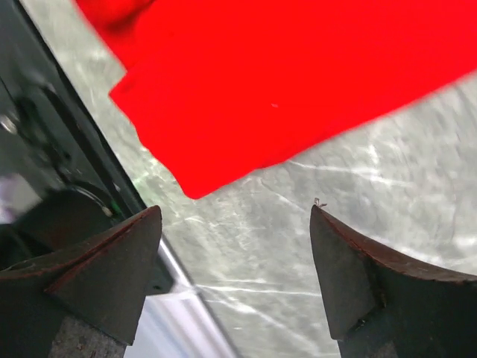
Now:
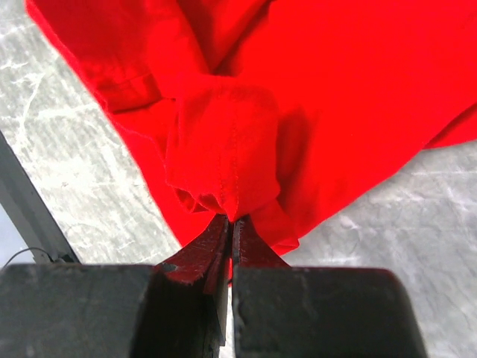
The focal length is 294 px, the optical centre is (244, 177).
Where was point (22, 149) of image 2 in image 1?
out of view
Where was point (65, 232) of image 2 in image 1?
[50, 28]
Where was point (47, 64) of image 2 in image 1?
out of view
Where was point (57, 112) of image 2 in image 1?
out of view
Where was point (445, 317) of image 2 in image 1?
out of view
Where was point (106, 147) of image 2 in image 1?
out of view
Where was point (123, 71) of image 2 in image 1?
out of view
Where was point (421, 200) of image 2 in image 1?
out of view
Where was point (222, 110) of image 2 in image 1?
out of view
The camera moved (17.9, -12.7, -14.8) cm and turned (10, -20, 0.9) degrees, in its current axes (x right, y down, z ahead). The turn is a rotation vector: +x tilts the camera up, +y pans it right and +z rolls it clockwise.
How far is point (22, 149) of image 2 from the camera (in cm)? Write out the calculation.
Same point in image 1: out of view, so can't triangulate
Depth ~ 35.5 cm
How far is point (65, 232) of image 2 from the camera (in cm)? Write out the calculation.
Same point in image 1: (50, 28)
Lens distortion: small
Corrected for the turn = (50, 28) rotated by (-10, 20, -0.9) degrees = (180, 105)
Shift in y = 105 - 232 = -127 px
Pixels from centre = 105 - 177 = -72 px
Depth = (focal length * move down - pixels from centre * move ahead) / shift = (294 * (-12.7) - (-72) * (-14.8)) / (-127) = (-3733.8 - 1065.6) / (-127) = -4799.4 / (-127) = 37.8 cm
